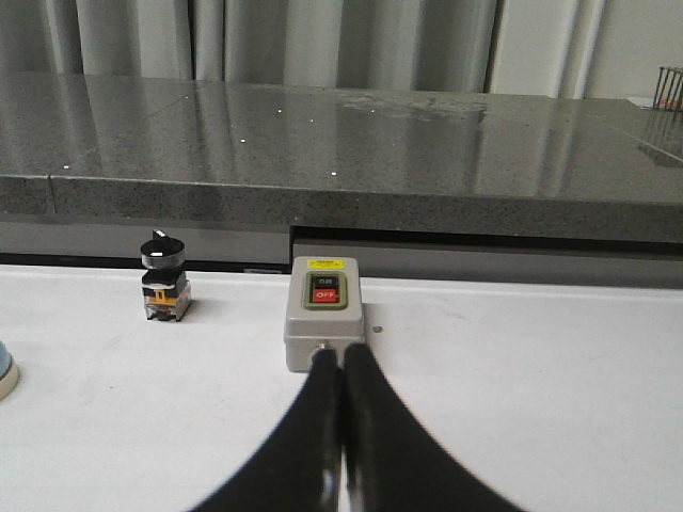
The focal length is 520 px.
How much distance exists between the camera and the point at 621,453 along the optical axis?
1.125 ft

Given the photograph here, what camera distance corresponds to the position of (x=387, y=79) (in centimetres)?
112.2

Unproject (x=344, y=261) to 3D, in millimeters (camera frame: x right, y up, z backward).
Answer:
(5, -16, -460)

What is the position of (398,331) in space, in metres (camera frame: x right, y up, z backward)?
(0.053, -0.076, -0.458)

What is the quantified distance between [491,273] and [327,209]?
187mm

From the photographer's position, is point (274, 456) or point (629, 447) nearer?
point (274, 456)

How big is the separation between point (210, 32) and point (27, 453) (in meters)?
0.88

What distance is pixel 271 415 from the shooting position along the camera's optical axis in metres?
0.36

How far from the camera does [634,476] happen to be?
326 millimetres

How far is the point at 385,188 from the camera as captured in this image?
50.8 centimetres

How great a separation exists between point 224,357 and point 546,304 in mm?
308

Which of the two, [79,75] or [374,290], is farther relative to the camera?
[79,75]

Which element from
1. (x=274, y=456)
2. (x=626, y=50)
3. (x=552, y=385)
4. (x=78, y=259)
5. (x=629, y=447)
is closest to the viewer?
(x=274, y=456)

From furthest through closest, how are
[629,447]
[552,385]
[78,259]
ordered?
1. [78,259]
2. [552,385]
3. [629,447]

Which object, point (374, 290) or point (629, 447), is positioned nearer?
point (629, 447)

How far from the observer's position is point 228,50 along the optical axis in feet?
3.42

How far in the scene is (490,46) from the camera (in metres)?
1.07

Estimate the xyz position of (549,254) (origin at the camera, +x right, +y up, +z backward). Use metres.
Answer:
(0.214, -0.011, -0.535)

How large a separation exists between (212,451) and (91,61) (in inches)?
37.98

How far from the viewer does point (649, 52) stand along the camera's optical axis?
104.1 cm

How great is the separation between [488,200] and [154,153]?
1.178ft

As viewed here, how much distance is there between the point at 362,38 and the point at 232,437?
36.96 inches

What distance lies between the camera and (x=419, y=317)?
1.571ft
